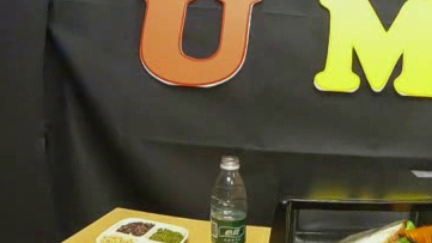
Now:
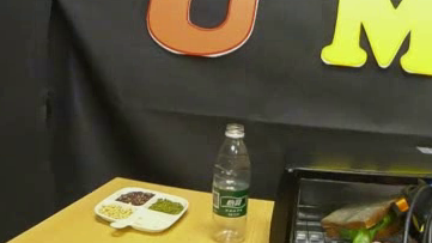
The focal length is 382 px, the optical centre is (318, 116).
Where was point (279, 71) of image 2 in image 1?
[273, 99]
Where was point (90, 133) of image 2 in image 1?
[89, 166]
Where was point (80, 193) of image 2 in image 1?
[81, 224]
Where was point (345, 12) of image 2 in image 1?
[336, 37]
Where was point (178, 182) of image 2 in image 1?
[177, 212]
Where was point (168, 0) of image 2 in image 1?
[160, 31]
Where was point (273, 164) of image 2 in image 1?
[269, 194]
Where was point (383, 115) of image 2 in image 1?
[378, 139]
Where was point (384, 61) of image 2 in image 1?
[378, 85]
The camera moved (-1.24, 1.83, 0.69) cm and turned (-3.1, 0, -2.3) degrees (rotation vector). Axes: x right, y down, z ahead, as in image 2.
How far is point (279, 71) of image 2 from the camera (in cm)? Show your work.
Match in image 1: (273, 99)
Lens distortion: too large to triangulate
Depth by eye ≈ 91.1 cm
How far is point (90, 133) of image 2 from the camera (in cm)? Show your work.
Match in image 1: (89, 166)
Lens distortion: too large to triangulate
Depth by eye ≈ 85.2 cm
